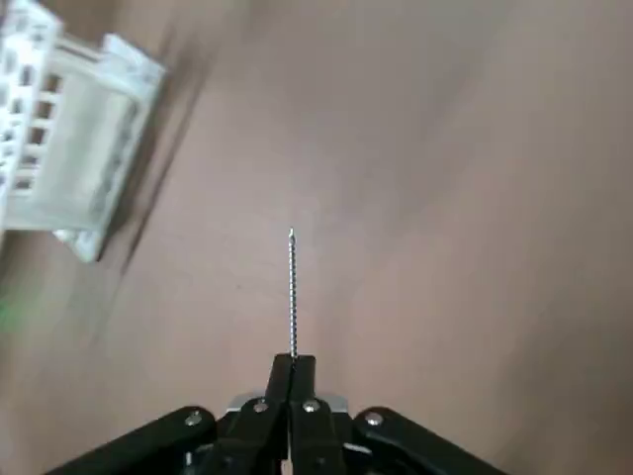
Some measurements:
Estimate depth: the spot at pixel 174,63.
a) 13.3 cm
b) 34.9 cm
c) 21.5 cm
b)
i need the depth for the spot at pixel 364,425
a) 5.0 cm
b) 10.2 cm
b)
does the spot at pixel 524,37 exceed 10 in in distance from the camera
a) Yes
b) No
b)
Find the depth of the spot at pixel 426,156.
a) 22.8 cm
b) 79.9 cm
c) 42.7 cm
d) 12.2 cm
a)
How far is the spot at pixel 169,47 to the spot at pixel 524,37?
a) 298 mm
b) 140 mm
a)
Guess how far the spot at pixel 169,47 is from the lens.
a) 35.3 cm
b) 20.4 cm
a)
